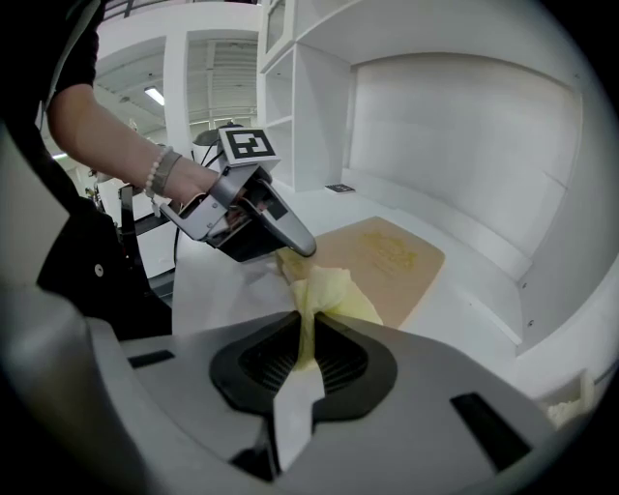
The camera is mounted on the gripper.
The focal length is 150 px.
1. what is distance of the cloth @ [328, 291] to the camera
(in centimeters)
10.6 cm
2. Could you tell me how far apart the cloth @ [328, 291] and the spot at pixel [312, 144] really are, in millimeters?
503 mm
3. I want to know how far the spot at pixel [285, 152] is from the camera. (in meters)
0.642 m
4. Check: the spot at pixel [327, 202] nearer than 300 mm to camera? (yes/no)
no
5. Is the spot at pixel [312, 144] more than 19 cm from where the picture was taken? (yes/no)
yes
